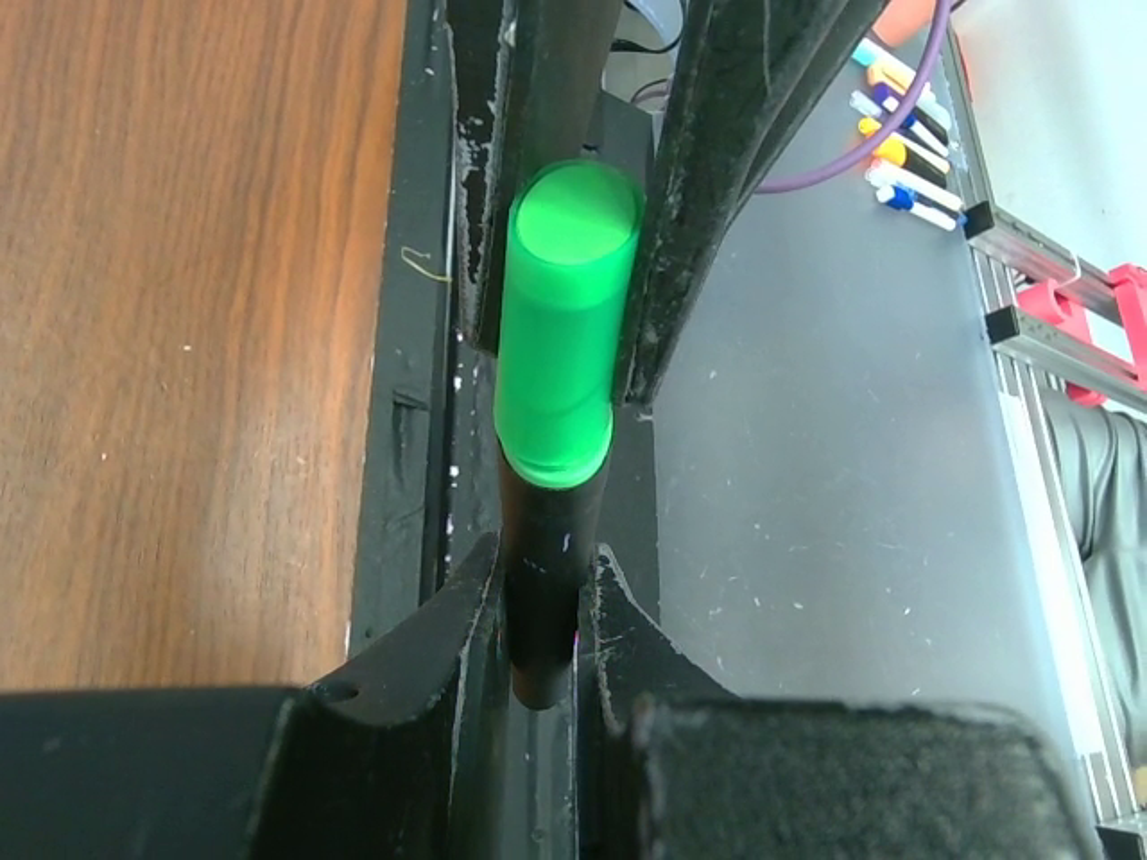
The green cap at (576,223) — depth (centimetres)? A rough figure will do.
Approx. 7 centimetres
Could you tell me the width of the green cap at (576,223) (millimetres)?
Approx. 14 millimetres
